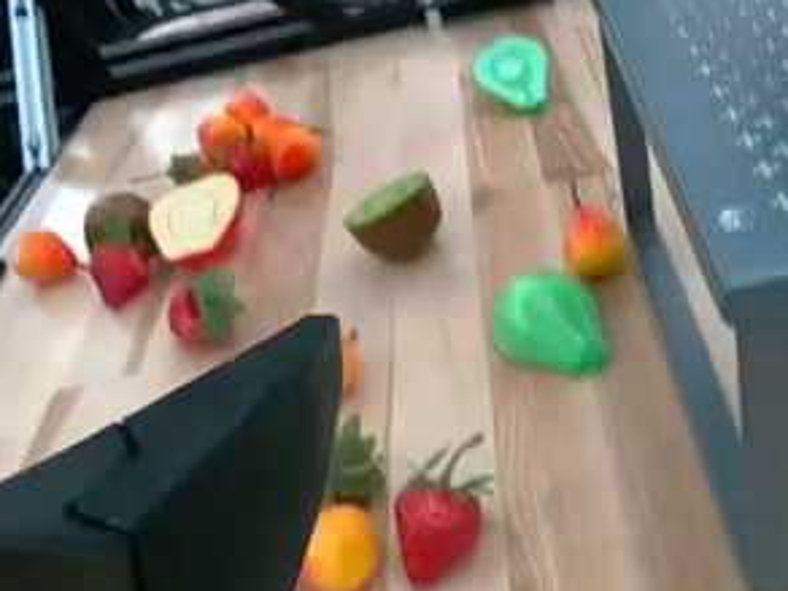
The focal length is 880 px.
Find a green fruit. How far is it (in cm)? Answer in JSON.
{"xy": [508, 68], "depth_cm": 59.0}
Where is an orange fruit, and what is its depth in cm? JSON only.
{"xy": [341, 562], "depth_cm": 30.2}
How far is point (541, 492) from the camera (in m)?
0.333
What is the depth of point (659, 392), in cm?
36.2
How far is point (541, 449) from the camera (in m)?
0.351
